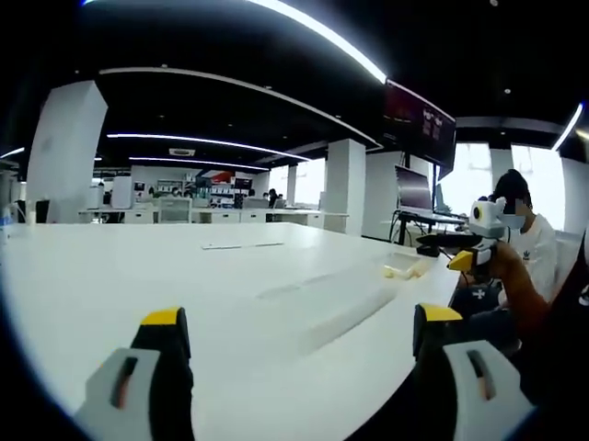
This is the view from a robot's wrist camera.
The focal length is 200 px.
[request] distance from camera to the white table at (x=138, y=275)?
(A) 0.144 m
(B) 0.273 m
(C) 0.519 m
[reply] B
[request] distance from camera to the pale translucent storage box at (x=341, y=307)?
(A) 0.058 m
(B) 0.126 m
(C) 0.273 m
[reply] C
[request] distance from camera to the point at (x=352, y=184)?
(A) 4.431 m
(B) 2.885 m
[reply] A
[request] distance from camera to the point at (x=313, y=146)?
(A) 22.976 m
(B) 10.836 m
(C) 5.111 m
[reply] C
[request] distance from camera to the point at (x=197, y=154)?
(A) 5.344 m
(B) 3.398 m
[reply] A
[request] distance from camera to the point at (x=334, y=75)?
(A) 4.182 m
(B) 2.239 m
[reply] B
